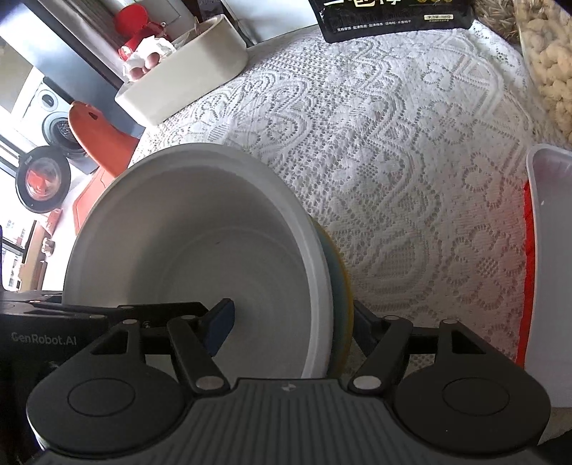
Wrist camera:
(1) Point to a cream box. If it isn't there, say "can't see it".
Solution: (186,78)
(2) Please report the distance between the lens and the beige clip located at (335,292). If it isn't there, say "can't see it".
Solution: can't see it
